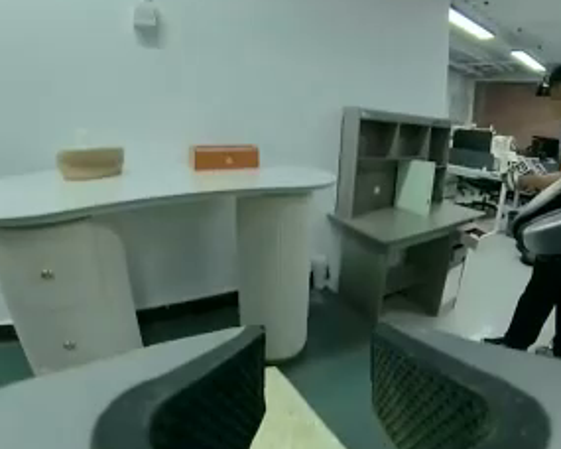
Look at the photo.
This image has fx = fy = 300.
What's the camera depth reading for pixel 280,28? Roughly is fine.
1.22 m
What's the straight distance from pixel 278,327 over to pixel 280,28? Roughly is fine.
1.32 m
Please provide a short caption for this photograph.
Indoor room with desks
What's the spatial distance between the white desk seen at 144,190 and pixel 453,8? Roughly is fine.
3.19 m
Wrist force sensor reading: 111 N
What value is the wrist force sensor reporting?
The wrist force sensor is reporting 111 N.
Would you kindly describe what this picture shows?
The picture shows a white curved desk holding a tan container and an orange box against a pale wall, with a grey desk and shelving unit beside it, a partly visible person at the right edge, and two dark gripper fingers in the foreground.
